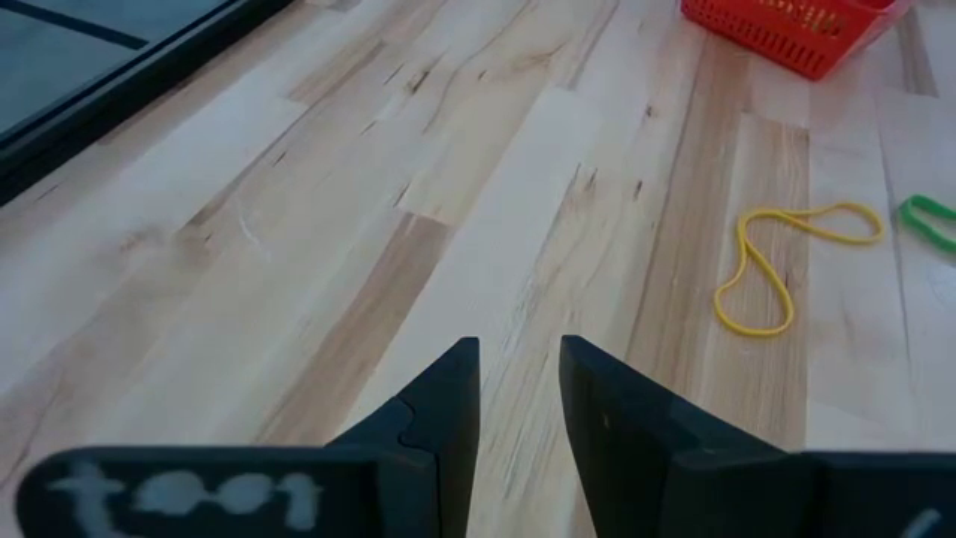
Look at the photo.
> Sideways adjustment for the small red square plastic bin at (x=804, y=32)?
Right: 0.22 m.
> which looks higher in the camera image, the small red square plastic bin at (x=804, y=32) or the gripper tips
The small red square plastic bin at (x=804, y=32).
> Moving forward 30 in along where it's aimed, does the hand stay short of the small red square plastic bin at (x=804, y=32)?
No.
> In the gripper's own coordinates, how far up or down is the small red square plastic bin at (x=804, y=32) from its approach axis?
Up: 0.10 m.
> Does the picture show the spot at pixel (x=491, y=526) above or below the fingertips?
Below.
